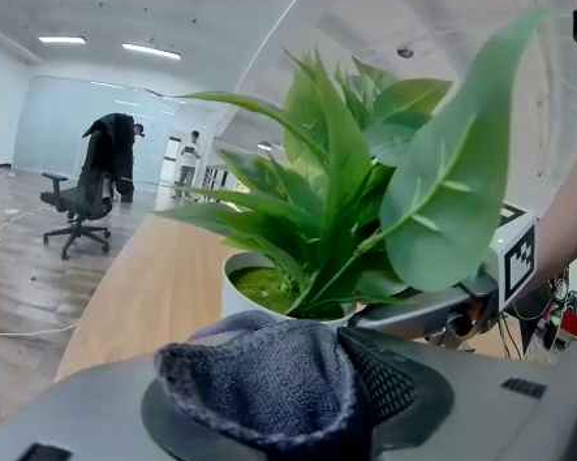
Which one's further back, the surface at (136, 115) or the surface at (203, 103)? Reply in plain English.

The surface at (203, 103) is further.

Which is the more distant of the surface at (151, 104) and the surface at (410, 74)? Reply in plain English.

That's the surface at (151, 104).

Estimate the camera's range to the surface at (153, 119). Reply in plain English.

3.74 m or so.

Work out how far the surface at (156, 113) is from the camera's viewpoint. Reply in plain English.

It's about 3.76 m away.

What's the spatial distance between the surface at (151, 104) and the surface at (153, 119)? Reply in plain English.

approx 0.35 m

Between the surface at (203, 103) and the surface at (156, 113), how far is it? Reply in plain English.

Roughly 1.17 m.

